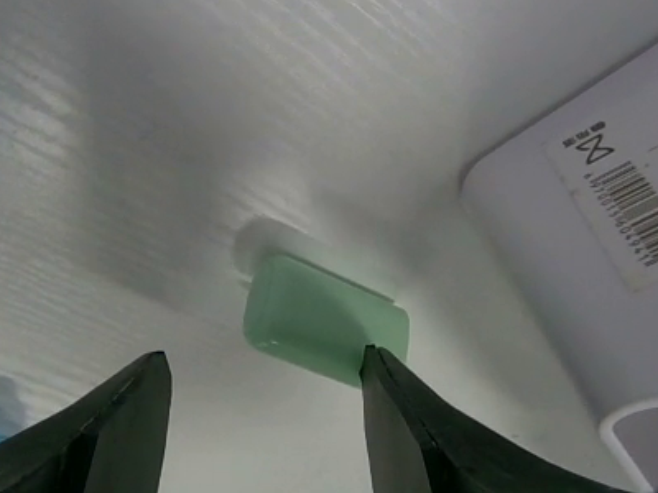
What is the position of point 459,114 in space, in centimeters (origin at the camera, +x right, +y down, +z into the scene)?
(2.8, -2.8, 14.2)

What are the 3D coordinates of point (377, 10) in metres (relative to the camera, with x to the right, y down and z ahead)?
(0.009, -0.045, 0.126)

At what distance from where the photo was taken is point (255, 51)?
0.415 feet

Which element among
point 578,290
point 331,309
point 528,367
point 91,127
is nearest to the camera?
point 578,290

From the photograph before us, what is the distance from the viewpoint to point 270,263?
0.152 meters

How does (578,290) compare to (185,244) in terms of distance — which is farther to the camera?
(185,244)

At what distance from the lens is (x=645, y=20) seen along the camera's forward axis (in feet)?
0.448

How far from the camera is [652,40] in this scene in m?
0.139

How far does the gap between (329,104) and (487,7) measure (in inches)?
1.39

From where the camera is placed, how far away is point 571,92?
14.3cm

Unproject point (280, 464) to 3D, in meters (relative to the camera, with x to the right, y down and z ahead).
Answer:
(-0.015, 0.069, 0.203)

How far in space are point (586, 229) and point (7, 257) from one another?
12.0 cm

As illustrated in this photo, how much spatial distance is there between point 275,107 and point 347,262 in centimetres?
4.4

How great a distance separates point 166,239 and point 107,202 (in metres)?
0.016

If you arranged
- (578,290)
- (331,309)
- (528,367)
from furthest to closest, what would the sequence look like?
1. (528,367)
2. (331,309)
3. (578,290)

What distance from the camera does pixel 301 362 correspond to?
0.499 ft

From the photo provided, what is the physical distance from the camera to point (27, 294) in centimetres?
15.0

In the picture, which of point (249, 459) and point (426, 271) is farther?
point (249, 459)

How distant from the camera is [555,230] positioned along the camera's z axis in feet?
0.386

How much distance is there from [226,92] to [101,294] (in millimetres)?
59

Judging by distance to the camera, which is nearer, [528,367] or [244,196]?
[244,196]

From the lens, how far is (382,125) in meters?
0.140

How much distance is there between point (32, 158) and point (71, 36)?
2.7cm
